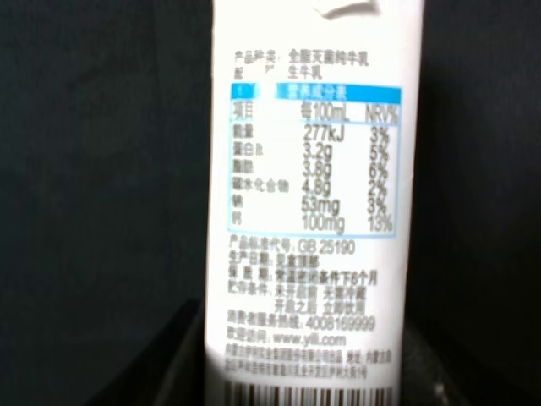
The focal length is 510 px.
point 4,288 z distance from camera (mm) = 214
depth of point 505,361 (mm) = 216
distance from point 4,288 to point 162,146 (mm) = 88
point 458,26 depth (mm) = 199
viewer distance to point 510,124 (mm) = 204
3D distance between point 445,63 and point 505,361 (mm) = 125
